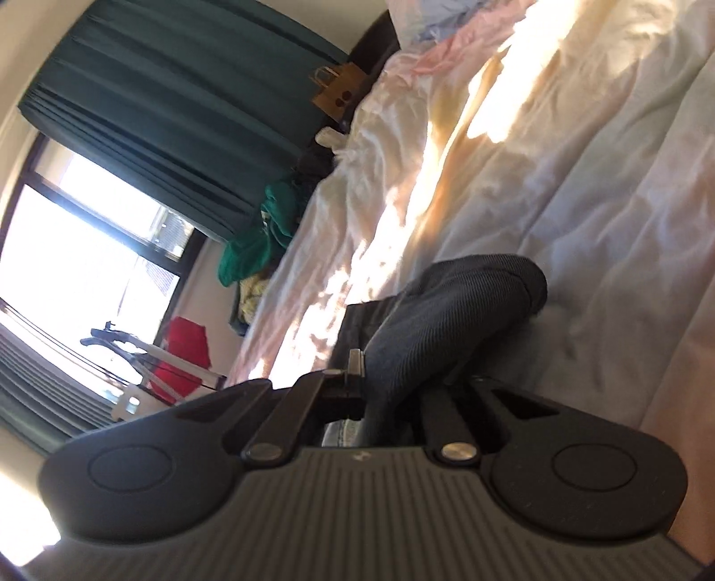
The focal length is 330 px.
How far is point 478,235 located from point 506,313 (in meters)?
0.152

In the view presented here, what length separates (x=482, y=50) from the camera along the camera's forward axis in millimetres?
386

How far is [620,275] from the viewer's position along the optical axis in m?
0.129

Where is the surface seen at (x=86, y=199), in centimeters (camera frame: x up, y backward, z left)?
(45.0, -140.2, 162.2)

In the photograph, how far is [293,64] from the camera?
159.5 centimetres

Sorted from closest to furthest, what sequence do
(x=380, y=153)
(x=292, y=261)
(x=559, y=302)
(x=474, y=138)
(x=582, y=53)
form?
(x=559, y=302), (x=582, y=53), (x=474, y=138), (x=380, y=153), (x=292, y=261)

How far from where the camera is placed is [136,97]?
1.271 meters

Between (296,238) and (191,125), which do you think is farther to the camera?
(191,125)

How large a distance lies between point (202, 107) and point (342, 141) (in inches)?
33.17

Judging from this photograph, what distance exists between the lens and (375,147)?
543 millimetres

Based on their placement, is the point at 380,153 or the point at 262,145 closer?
the point at 380,153

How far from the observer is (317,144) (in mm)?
1347

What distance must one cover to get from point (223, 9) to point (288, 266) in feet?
6.128

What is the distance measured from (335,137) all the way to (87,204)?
1506 millimetres

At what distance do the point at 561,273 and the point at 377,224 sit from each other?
28.4 cm

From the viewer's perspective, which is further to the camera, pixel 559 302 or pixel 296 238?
pixel 296 238

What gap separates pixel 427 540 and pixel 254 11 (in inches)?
87.56

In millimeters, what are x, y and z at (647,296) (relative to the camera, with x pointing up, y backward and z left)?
(-9, -110, -129)

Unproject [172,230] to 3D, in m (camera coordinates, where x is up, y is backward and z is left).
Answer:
(0.258, -1.644, 1.077)

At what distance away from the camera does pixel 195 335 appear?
1308mm

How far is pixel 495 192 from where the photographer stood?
0.255m

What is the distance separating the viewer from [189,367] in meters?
1.095

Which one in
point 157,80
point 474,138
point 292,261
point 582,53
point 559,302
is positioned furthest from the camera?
point 157,80
